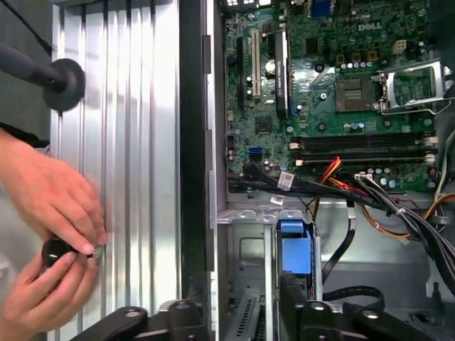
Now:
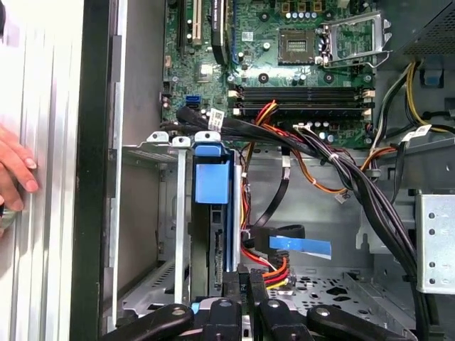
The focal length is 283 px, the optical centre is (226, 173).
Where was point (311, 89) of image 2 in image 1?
[371, 137]
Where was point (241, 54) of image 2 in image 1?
[299, 106]
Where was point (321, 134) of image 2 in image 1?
[382, 180]
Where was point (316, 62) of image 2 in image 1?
[374, 109]
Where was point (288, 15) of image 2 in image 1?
[343, 66]
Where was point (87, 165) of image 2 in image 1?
[190, 245]
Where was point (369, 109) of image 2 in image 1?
[431, 155]
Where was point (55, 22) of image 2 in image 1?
[126, 83]
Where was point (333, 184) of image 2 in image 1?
[397, 227]
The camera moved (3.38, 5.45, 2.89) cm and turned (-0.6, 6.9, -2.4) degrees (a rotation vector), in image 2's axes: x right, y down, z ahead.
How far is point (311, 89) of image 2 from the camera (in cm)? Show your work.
Same point in image 1: (371, 137)
Lens distortion: small
Corrected for the turn = (371, 137) rotated by (0.6, -6.9, 2.4) degrees = (332, 141)
Parallax in y = 141 - 89 = 52 px
Pixels from centre = 141 - 173 = -32 px
Depth = (focal length * move down - pixels from centre * move ahead) / parallax = (283 * 5.45 - (-32) * 2.89) / 52 = (1542.35 - (-92.48)) / 52 = 1634.83 / 52 = 31.4 cm
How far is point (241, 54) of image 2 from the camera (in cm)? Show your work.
Same point in image 1: (299, 106)
Lens distortion: small
Corrected for the turn = (299, 106) rotated by (0.6, -6.9, 2.4) degrees = (266, 107)
Parallax in y = 107 - 54 = 53 px
Pixels from centre = 107 - 173 = -66 px
Depth = (focal length * move down - pixels from centre * move ahead) / parallax = (283 * 5.45 - (-66) * 2.89) / 53 = (1542.35 - (-190.74)) / 53 = 1733.09 / 53 = 32.7 cm
